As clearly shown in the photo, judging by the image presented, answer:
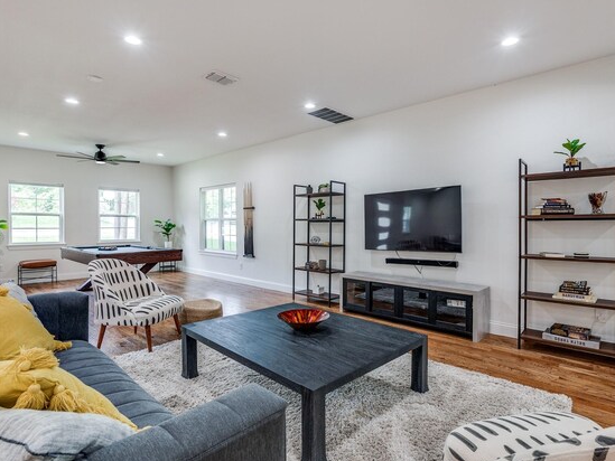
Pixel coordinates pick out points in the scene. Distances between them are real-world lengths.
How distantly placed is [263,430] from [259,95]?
3.78 m

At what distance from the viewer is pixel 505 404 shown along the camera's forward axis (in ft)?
7.18

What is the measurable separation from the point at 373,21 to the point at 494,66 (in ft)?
4.74

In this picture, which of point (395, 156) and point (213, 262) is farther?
point (213, 262)

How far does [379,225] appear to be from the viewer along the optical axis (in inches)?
179

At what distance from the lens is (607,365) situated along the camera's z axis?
281 cm

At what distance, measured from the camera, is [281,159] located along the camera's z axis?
6.07 meters

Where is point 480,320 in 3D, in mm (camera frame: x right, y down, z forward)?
(1774, 925, 3480)

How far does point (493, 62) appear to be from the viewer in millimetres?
3143

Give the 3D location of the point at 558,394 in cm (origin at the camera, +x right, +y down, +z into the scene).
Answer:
(173, 113, 232)

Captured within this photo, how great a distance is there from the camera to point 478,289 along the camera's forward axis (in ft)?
11.6

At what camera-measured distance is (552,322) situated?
10.8 feet

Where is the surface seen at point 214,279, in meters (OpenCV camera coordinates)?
(-1.96, 1.03, 7.40)

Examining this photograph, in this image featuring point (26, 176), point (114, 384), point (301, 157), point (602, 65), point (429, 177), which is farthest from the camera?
point (26, 176)

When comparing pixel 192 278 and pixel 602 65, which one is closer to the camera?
pixel 602 65

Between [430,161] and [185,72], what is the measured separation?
9.54ft

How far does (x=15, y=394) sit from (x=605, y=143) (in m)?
4.20

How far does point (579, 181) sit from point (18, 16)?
4.80m

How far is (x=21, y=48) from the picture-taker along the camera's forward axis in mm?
3030

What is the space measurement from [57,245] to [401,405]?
7781 millimetres

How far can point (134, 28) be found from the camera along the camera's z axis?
106 inches

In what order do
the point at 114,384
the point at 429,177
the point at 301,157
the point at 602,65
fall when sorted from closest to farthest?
1. the point at 114,384
2. the point at 602,65
3. the point at 429,177
4. the point at 301,157

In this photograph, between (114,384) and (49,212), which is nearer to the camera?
(114,384)
